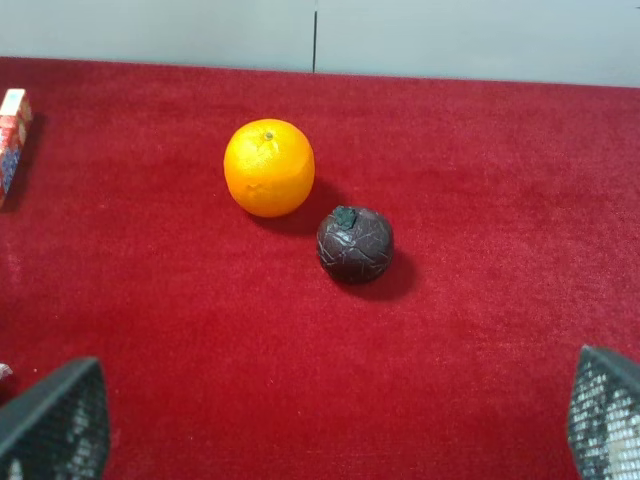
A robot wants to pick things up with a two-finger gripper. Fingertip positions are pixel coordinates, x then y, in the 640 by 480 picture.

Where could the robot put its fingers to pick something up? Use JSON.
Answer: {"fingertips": [[301, 245], [405, 262]]}

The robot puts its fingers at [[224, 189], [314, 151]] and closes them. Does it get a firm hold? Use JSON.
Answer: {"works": true}

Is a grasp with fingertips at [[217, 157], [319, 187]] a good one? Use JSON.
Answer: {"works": true}

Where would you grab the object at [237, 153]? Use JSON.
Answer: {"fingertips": [[214, 168], [326, 169]]}

